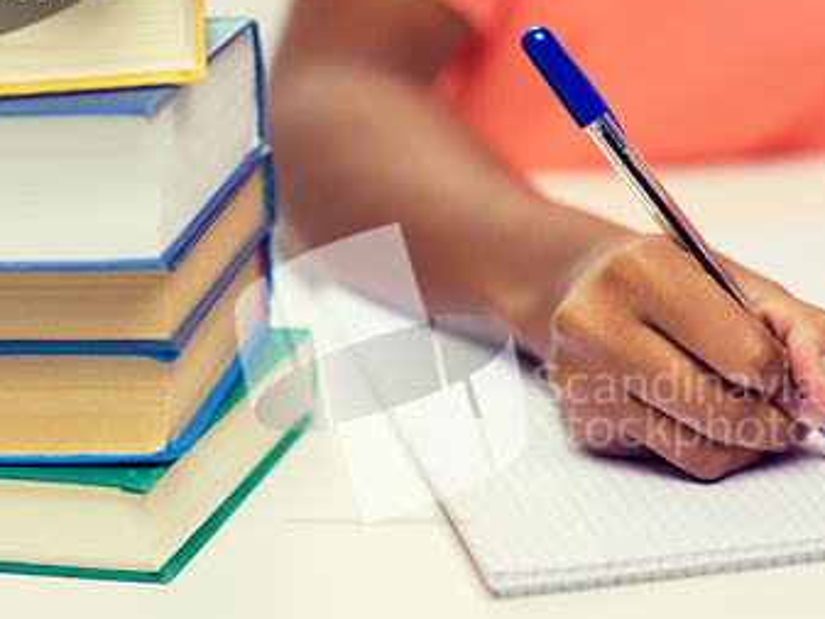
the depth at the blue ballpoint pen at (x=640, y=174) in inches?

16.5

depth of the blue pen cap at (x=564, y=77)
(Unit: inches)

16.1

